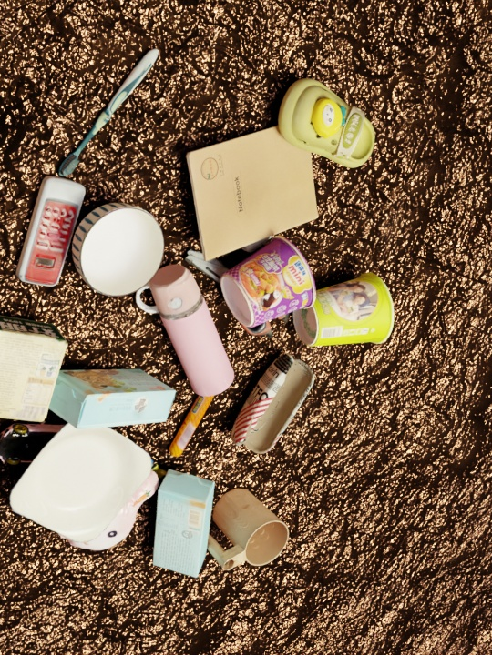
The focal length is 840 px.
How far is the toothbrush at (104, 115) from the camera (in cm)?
100.4
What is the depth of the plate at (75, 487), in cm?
113.6
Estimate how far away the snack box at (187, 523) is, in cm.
127.3
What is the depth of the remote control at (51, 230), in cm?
102.6
